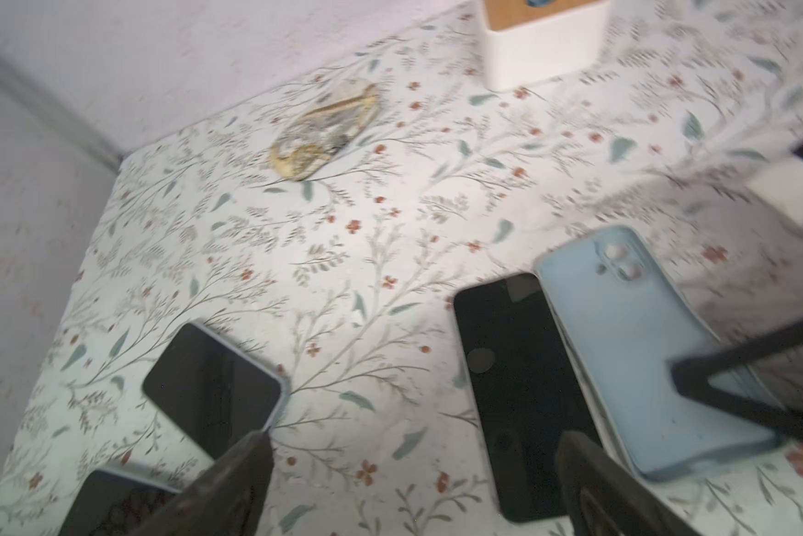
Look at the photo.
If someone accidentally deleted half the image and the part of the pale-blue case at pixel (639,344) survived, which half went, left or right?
left

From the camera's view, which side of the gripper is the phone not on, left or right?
left

